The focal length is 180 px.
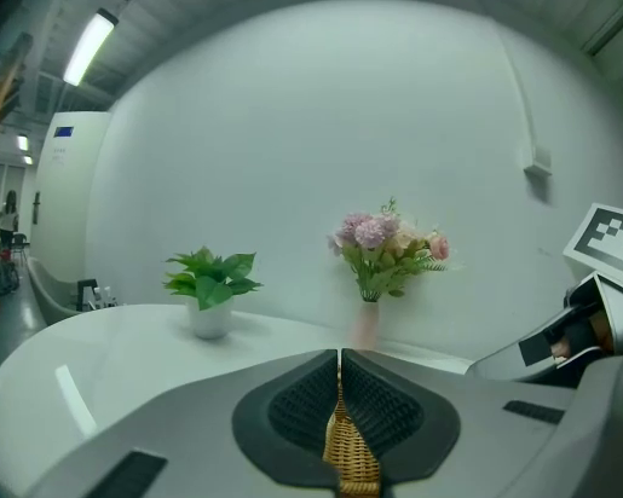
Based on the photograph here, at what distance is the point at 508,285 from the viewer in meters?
0.327

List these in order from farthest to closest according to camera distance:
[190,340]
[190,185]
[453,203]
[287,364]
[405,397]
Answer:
[190,185] > [453,203] > [190,340] > [287,364] > [405,397]

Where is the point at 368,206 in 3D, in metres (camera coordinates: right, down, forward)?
(0.142, -0.111, 0.444)

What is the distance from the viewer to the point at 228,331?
39.4cm

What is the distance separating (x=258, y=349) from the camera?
1.158 ft

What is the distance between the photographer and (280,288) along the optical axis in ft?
1.692

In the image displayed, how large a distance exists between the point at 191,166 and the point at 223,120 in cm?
20.7

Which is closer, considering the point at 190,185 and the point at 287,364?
the point at 287,364

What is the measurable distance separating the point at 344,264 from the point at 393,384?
41.1 cm

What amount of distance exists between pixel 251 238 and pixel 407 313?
48.8 cm

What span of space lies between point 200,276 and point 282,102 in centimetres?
57.7

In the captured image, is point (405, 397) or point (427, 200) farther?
point (427, 200)

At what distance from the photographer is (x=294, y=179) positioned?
50.2 cm

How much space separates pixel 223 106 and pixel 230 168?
30.5 centimetres

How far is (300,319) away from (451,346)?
0.441 metres

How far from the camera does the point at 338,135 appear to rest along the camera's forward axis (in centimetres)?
46.8

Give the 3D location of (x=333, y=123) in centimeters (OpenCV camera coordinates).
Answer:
(5.3, -36.2, 47.2)

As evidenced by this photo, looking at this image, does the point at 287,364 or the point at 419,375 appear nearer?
the point at 419,375

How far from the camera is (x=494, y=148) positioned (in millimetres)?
337

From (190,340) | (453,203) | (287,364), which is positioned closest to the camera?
(287,364)

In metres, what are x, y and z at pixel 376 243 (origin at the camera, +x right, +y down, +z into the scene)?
(0.103, -0.010, 0.277)

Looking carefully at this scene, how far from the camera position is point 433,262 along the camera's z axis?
11.76 inches

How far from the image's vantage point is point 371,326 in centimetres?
35.5
